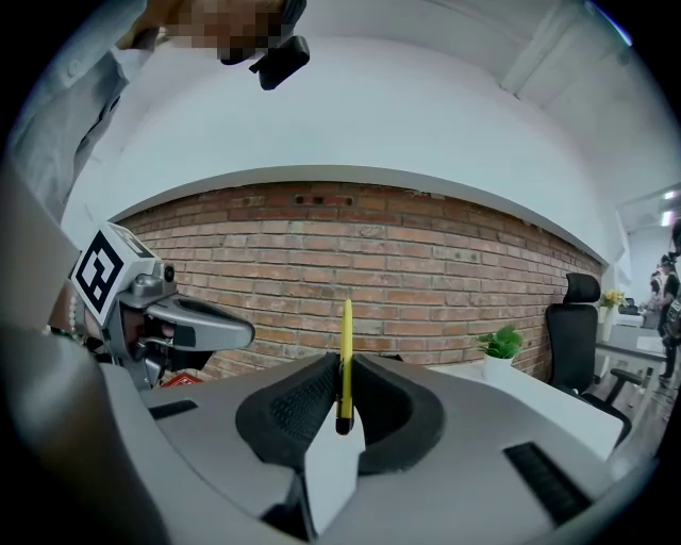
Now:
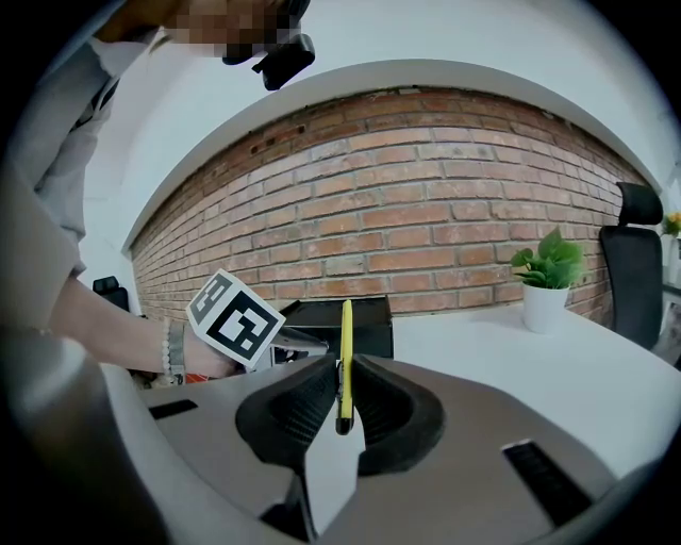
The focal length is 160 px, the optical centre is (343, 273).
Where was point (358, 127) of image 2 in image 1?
[395, 218]
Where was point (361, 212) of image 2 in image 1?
[386, 289]
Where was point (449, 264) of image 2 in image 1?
[438, 334]
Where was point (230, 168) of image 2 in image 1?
[268, 206]
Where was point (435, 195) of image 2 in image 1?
[437, 286]
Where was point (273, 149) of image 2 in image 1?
[320, 209]
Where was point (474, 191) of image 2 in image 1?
[462, 285]
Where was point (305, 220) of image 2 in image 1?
[340, 285]
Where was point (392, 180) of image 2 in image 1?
[412, 270]
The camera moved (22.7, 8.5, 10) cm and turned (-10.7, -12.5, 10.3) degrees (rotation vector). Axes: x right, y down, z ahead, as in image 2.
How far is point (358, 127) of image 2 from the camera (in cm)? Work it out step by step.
Same point in image 1: (395, 218)
Lens distortion: too large to triangulate
Depth ~ 38.7 cm
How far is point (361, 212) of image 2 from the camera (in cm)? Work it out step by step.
Same point in image 1: (386, 289)
Lens distortion: small
Without the rotation = (386, 289) rotated by (10.7, 12.5, -10.3) degrees = (426, 247)
Parallax in x = 426 - 361 = 65 px
Pixels from centre = 426 - 343 = 83 px
Depth = (focal length * move right - pixels from centre * move ahead) / parallax = (160 * 22.7 - 83 * 10) / 65 = (3632 - 830) / 65 = 2802 / 65 = 43.1 cm
